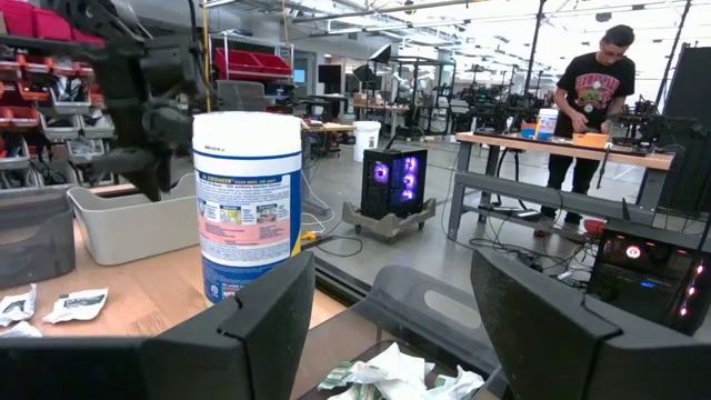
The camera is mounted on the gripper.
(1) Next, the distance between the spot at column 326, row 29 and the spot at column 360, row 46.
[1] 1.8 feet
[2] 3.6 feet
[3] 1.3 feet
[4] 2.5 feet
Solution: 1
(2) Straight-line distance, the spot at column 174, row 241 to the spot at column 556, row 31?
[1] 33.7 feet
[2] 16.6 feet
Solution: 2
(3) i need the depth for the spot at column 556, row 31
[1] 7.7 feet
[2] 14.1 feet
Solution: 2
(4) what depth is the spot at column 407, row 26 at
[1] 17.1 feet
[2] 35.8 feet
Solution: 1
(5) From the camera, how far is the spot at column 393, row 240?
[1] 9.3 feet
[2] 2.6 feet
[3] 4.9 feet
Solution: 1
(6) Estimate the distance from the camera to the spot at column 174, row 241.
[1] 1.8 feet
[2] 3.8 feet
Solution: 1
(7) Are the camera and the spot at column 326, row 29 less than 8 feet apart?
[1] Yes
[2] No
Solution: 2
